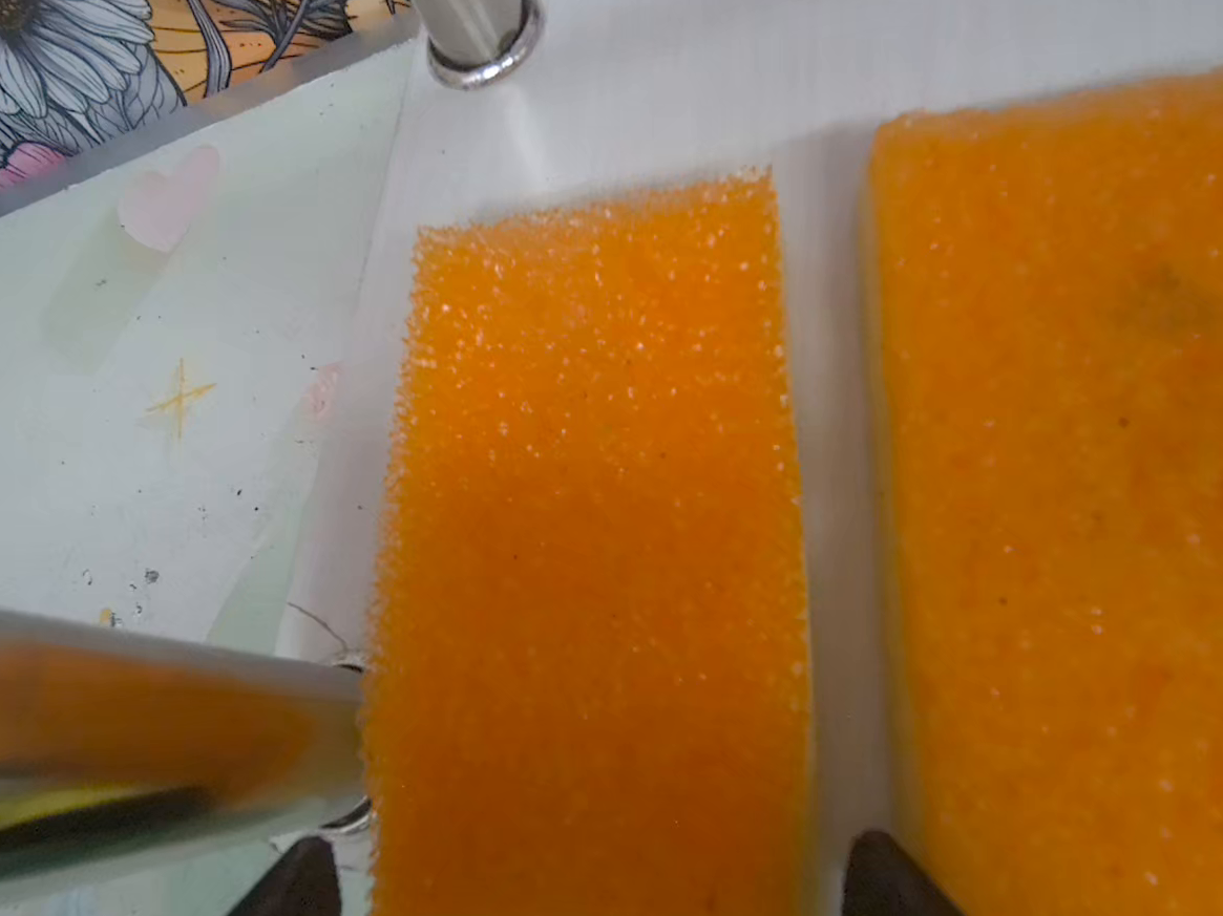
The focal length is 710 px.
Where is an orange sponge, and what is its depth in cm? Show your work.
Pixel: (589, 664)
Edge pixels: (378, 594), (805, 594)
Apparent size = 805 - 378 = 427 px
Real size ≈ 6.7 cm
Depth = focal length × real size / apparent size = 710 × 6.7 / 427 = 11.1 cm
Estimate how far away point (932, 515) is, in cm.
9.7
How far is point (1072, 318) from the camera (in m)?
0.098
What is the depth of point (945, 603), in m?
0.093
